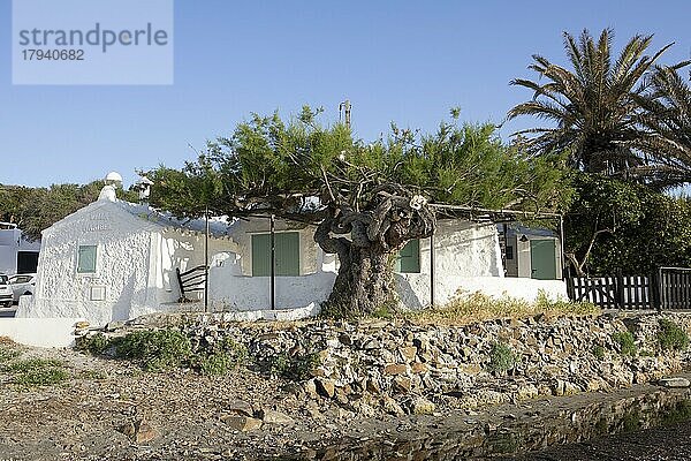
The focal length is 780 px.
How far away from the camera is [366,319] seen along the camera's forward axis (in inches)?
682

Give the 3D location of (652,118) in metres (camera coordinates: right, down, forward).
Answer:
(10.39, -3.80, 26.28)

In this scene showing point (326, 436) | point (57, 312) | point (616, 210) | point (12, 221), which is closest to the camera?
point (326, 436)

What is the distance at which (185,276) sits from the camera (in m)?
21.2

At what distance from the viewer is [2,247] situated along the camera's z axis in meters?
38.1

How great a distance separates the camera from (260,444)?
484 inches

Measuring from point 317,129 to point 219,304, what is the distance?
208 inches

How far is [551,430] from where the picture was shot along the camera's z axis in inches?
548

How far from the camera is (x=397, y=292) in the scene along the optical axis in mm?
19375

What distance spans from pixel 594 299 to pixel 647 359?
5.40m

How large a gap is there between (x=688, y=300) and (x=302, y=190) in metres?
13.6

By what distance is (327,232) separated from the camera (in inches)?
745

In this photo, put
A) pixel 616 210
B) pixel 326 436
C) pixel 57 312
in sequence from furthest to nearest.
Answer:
pixel 616 210
pixel 57 312
pixel 326 436

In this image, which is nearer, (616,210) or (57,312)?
(57,312)

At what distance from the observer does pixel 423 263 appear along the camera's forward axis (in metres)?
21.5

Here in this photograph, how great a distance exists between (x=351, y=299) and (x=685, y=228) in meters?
13.6

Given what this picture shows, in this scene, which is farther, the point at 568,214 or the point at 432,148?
the point at 568,214

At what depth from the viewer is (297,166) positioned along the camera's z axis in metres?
18.5

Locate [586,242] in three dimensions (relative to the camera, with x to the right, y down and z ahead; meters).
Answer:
(8.42, 0.42, 27.11)

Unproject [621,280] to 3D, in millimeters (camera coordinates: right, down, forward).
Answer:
(8970, 1629, 25250)

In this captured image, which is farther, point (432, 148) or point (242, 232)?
point (242, 232)

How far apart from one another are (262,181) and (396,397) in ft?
21.8

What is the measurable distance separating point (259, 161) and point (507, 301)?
7.32 m
